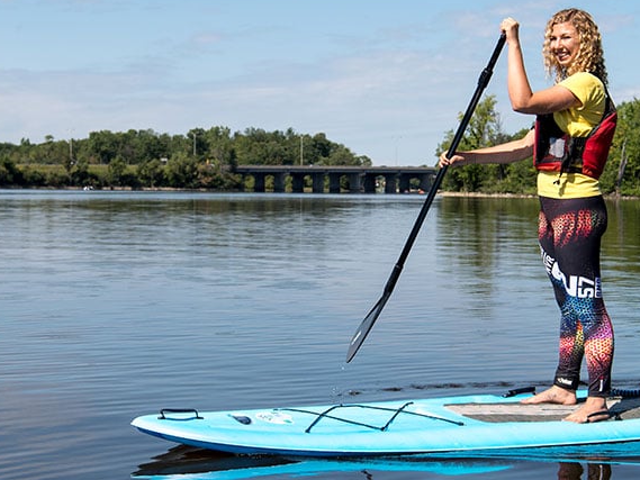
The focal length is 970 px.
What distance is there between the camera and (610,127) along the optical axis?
23.2 ft

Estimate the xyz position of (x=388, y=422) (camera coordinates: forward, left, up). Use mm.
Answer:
(7101, -504, -1335)

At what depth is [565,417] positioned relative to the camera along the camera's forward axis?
283 inches

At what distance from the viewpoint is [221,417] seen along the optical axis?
23.4 feet

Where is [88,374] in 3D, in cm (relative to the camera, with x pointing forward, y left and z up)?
(1043, 241, -141)

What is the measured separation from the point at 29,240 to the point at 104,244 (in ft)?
10.3

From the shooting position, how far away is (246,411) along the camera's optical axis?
7.25 meters

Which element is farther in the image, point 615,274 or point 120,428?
point 615,274

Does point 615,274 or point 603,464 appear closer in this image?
point 603,464

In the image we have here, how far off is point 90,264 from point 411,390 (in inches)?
606

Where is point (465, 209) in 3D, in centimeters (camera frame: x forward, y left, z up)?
(7665, -1154, 242)

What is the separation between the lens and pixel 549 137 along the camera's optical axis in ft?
23.7

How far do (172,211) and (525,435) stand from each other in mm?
55914

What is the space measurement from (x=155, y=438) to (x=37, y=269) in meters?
15.3

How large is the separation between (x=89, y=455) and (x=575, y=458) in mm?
3518

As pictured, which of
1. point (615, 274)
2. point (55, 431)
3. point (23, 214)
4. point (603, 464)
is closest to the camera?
point (603, 464)

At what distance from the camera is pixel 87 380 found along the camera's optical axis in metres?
10.1

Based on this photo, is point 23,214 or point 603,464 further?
point 23,214

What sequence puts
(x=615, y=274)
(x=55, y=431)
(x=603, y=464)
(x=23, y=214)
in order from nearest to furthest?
1. (x=603, y=464)
2. (x=55, y=431)
3. (x=615, y=274)
4. (x=23, y=214)

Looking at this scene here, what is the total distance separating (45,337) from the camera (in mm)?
12856

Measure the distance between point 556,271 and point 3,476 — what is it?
4168mm

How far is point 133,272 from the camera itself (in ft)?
70.6

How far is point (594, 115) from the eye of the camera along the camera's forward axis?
7052 millimetres
